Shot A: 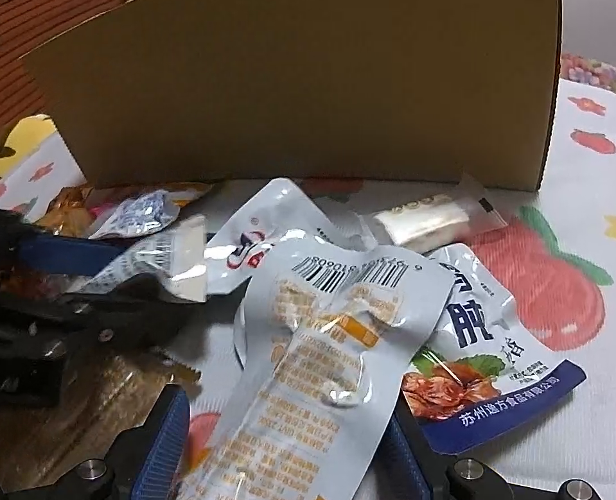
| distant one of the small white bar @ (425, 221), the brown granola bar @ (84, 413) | small white bar |
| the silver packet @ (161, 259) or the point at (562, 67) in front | silver packet @ (161, 259) |
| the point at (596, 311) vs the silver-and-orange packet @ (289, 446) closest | silver-and-orange packet @ (289, 446) |
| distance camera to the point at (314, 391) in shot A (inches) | 4.1 |
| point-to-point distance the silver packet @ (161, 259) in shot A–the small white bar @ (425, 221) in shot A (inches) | 4.3 |
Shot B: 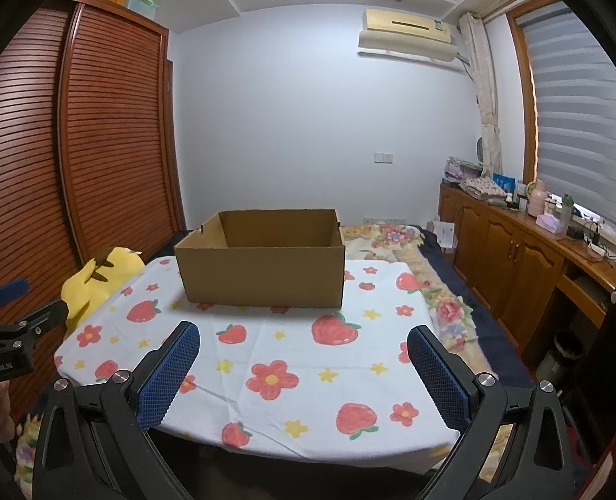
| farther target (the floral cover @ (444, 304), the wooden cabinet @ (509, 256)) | wooden cabinet |
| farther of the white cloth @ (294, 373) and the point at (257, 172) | point at (257, 172) |
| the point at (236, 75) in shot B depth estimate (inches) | 70.4 |
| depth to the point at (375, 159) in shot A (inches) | 7.9 |
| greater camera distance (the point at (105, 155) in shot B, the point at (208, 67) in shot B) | point at (208, 67) in shot B |
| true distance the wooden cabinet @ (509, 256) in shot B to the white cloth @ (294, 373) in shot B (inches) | 57.8 |
